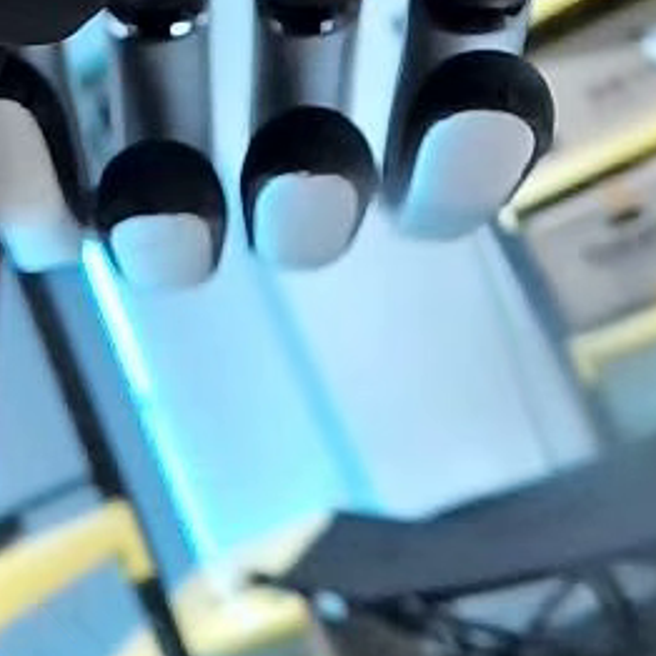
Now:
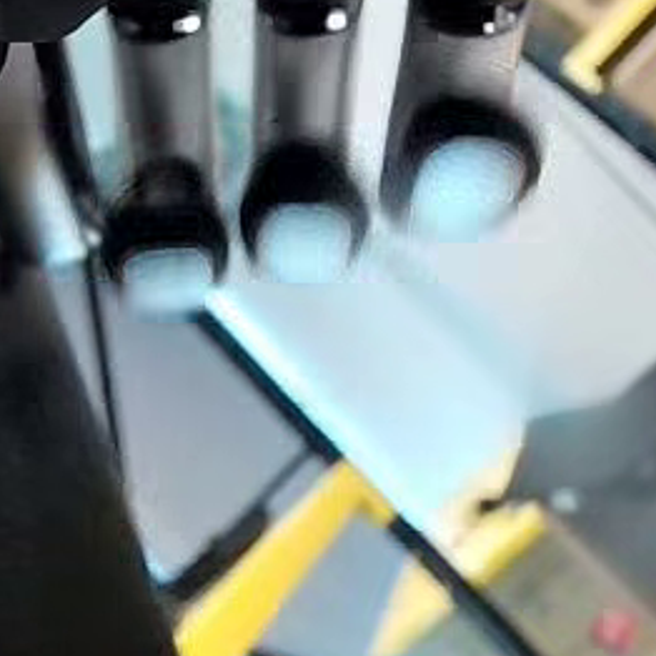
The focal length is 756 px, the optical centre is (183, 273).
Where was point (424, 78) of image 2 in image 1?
on the gripper
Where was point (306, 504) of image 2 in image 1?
[64, 533]
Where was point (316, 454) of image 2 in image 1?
[97, 485]
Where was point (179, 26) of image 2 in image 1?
on the gripper
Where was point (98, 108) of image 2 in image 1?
moved
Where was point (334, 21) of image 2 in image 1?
on the gripper
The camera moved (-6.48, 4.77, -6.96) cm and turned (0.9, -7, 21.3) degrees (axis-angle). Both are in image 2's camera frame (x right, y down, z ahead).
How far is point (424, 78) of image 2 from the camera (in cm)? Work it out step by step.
In image 1: it moves with the camera, so can't triangulate
Estimated depth ≈ 10.0 cm
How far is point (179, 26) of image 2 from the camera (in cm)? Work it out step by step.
In image 1: it moves with the camera, so can't triangulate
Estimated depth ≈ 9.5 cm
